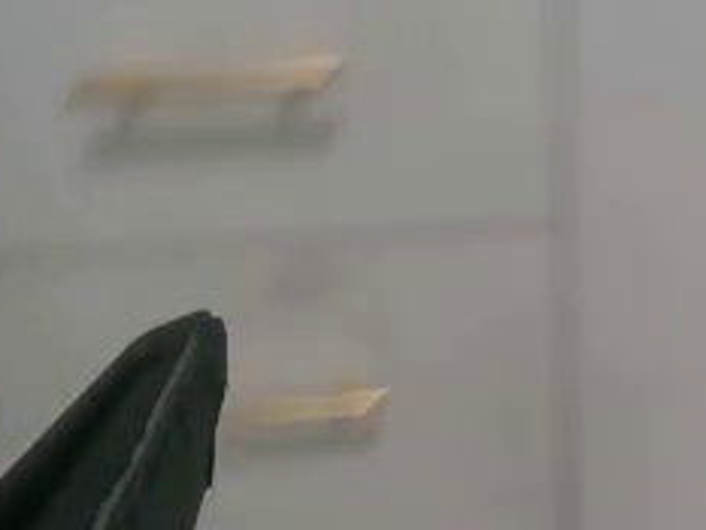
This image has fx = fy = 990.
Q1. What's the distance to pixel [110, 195] from the camera position? Tell me briefly.
A1. Roughly 69 cm.

Q2. What's the spatial distance between pixel [59, 10] and pixel [101, 174]? Tell me briefly.
A2. About 10 cm, straight-line.

Q3. Tell which is farther away: pixel [59, 10] or pixel [295, 458]. Tell me briefly.
A3. Pixel [295, 458], by depth.

